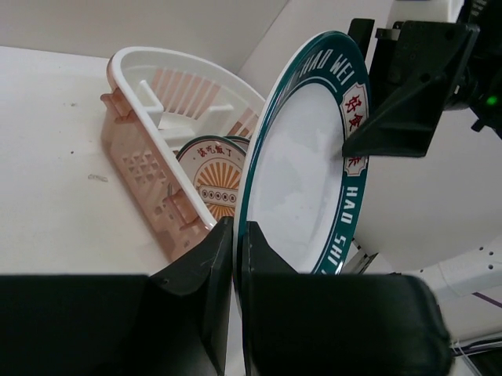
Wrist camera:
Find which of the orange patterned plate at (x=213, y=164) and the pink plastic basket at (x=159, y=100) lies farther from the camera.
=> the pink plastic basket
